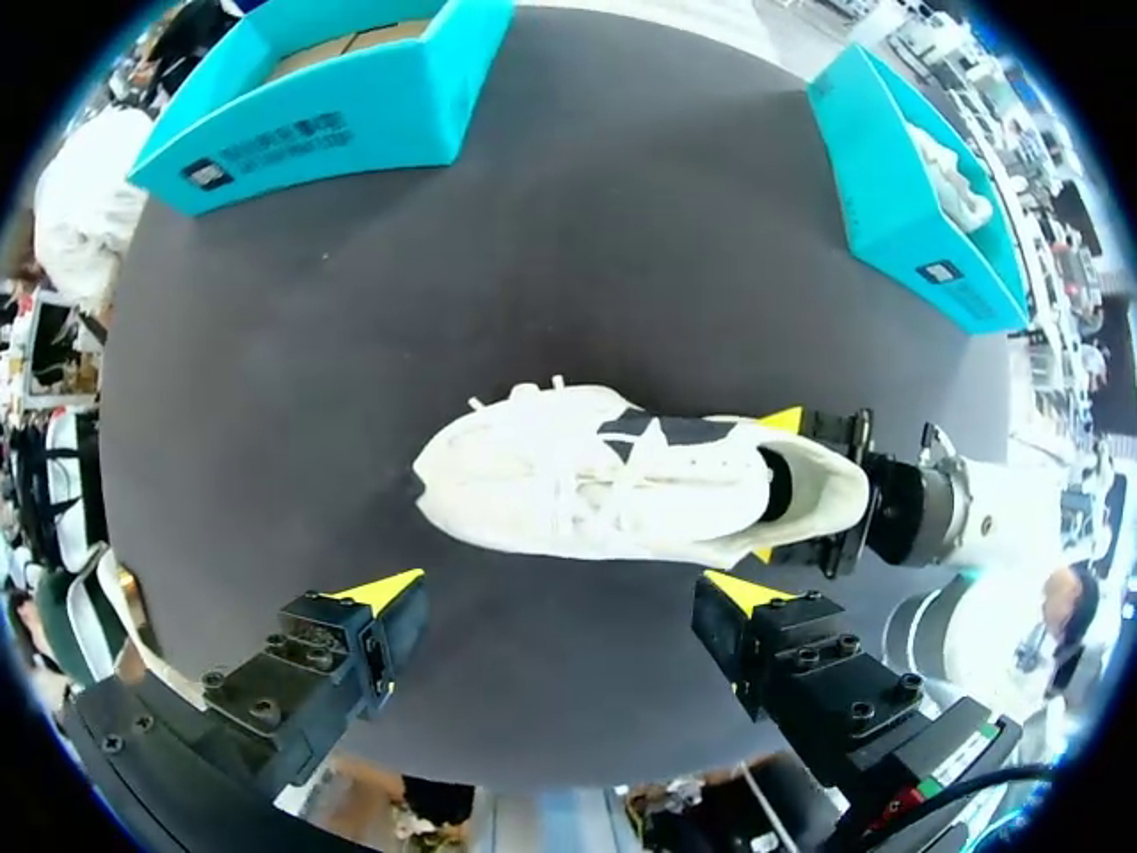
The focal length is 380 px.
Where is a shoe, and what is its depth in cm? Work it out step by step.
Location: (555, 471)
Endpoints: (633, 558), (647, 413)
Span in the image = √((647 - 633)² + (558 - 413)²) = 146 px
Actual span ≈ 8.4 cm
Depth = focal length × actual span / span in the image = 380 × 8.4 / 146 = 21.9 cm
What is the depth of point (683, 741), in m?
0.306
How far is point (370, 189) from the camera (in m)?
0.245
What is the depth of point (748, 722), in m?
0.313
